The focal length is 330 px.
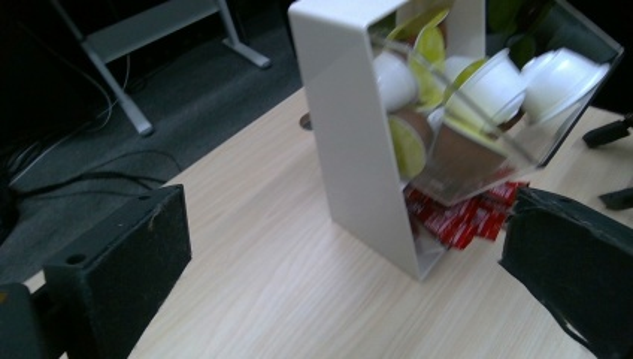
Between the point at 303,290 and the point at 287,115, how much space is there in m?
0.304

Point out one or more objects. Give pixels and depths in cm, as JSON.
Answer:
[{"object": "dispenser", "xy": [351, 141], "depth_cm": 26.0}]

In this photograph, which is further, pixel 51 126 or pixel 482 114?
pixel 51 126

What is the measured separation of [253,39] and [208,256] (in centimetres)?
207.3

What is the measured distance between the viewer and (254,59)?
1937 millimetres

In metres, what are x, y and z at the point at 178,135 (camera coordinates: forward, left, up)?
(1.609, 0.688, 0.221)

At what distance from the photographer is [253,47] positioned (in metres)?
2.090

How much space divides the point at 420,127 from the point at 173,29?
2145mm

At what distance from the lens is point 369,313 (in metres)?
0.322

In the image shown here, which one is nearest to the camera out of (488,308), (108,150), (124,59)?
(488,308)

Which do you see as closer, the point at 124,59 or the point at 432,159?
the point at 432,159

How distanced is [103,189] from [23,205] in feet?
1.219

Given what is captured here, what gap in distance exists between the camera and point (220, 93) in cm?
180.2

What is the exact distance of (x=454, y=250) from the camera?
350mm

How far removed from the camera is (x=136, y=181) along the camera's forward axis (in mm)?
1436

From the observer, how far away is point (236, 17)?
2116mm

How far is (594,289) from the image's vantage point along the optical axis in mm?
66

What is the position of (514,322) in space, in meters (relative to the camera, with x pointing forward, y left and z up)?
(0.297, -0.183, -0.132)
